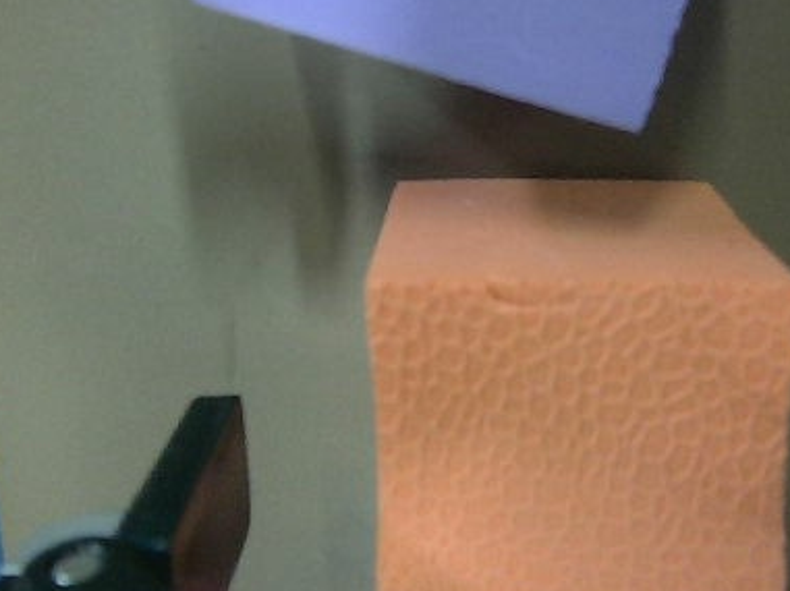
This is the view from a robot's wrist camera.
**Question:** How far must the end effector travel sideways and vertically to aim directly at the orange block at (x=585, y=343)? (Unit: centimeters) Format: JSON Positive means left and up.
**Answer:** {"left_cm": -0.5, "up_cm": 2.2}

